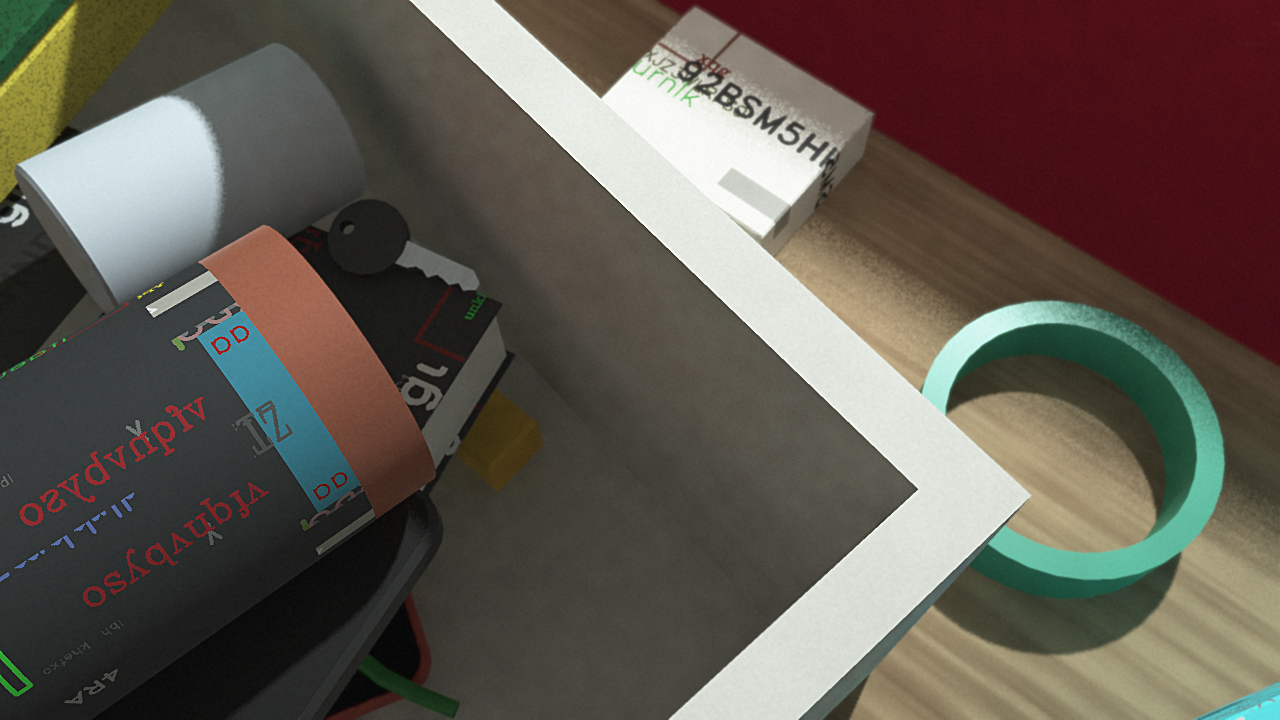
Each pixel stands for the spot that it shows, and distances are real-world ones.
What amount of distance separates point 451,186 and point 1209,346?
0.855 feet

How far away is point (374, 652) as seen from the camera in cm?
33.5

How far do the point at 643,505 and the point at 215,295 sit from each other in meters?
0.18

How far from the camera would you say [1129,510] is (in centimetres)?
35.8

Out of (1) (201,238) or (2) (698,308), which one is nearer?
(2) (698,308)

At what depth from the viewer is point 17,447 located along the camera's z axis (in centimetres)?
19.1

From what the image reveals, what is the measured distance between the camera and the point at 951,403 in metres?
0.38

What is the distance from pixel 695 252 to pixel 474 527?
7.11 inches

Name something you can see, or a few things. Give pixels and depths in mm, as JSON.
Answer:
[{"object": "box", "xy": [742, 125], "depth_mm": 394}]

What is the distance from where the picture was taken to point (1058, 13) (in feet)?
1.73

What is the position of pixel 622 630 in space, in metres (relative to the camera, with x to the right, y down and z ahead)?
(-0.005, 0.083, 0.343)

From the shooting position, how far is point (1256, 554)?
1.150ft

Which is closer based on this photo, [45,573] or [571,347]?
[45,573]

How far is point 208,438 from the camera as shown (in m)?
0.20

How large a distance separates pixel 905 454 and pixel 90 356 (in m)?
0.15

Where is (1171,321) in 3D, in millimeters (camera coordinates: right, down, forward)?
(184, -13, 386)

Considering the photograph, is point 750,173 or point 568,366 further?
point 750,173

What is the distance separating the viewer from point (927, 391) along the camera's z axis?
351mm
